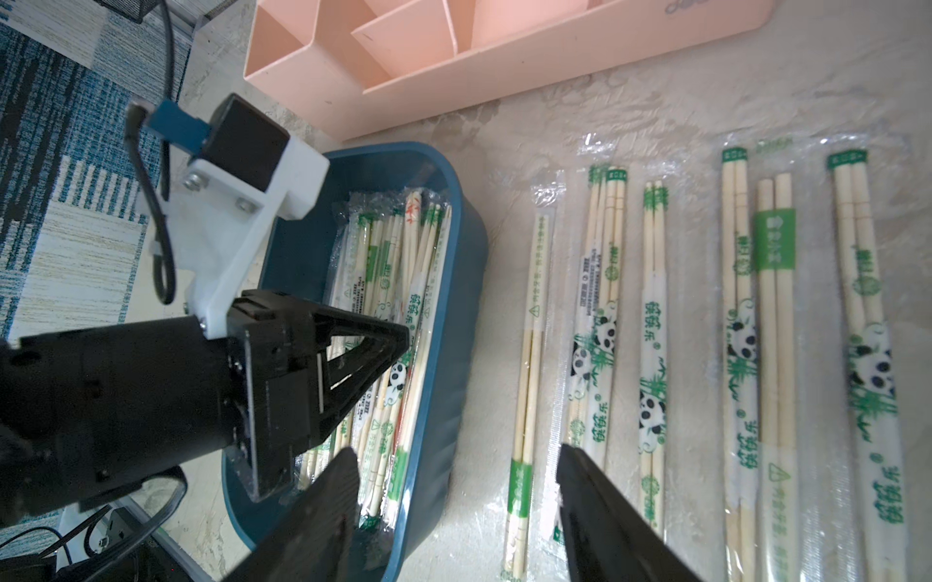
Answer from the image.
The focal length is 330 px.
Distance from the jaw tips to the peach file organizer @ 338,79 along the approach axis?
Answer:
218 mm
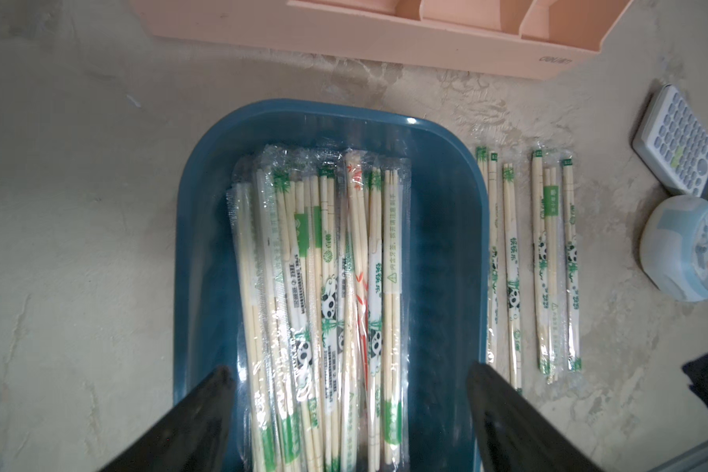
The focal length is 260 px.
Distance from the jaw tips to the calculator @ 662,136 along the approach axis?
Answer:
223 mm
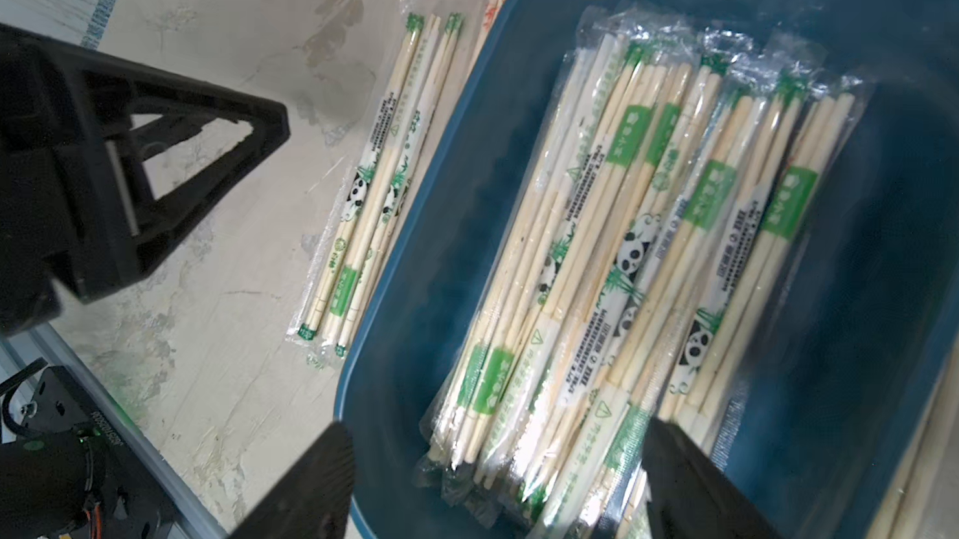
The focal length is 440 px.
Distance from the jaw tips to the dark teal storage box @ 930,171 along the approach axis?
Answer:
74 mm
